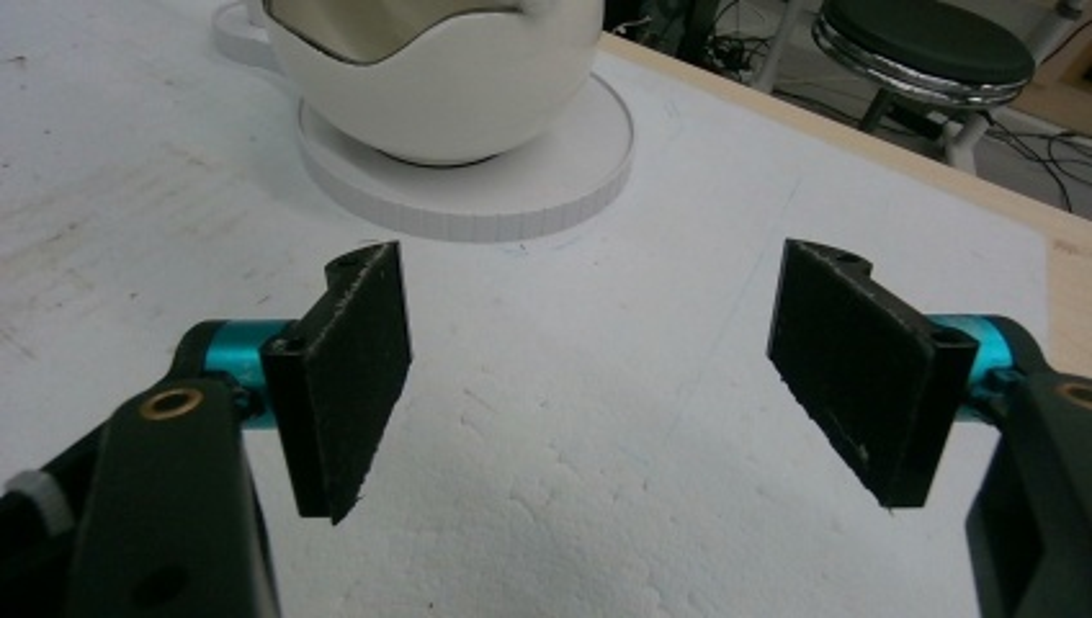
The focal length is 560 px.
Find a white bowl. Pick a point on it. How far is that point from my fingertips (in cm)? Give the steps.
Where the fingertips would meet: at (589, 341), depth ≈ 11.2 cm
White bowl: at (441, 78), depth ≈ 18.8 cm
Forward = object depth - fingertip depth = 18.8 - 11.2 = 7.6 cm
Right of the fingertips ≈ -4.4 cm
Down from the fingertips ≈ -8.4 cm
Distance = √(forward² + right² + down²) = √(7.6² + (-4.4)² + (-8.4)²) = 12.2 cm
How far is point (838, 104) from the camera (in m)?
1.806
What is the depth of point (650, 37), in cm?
159.6
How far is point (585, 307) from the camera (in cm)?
22.1
